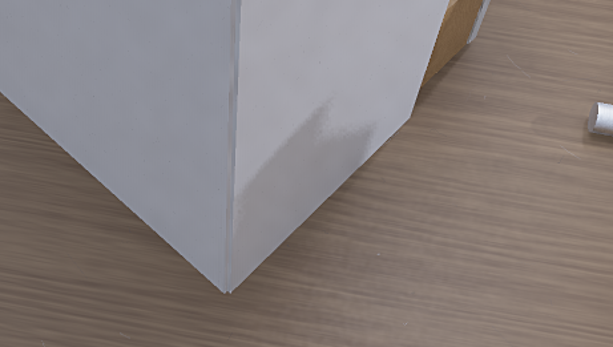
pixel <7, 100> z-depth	79.3 cm
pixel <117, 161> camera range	69.2 cm
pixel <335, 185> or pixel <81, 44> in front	pixel <81, 44>
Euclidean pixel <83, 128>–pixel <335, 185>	21.1 cm
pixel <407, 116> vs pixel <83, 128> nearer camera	pixel <83, 128>
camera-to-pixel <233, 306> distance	72.0 cm
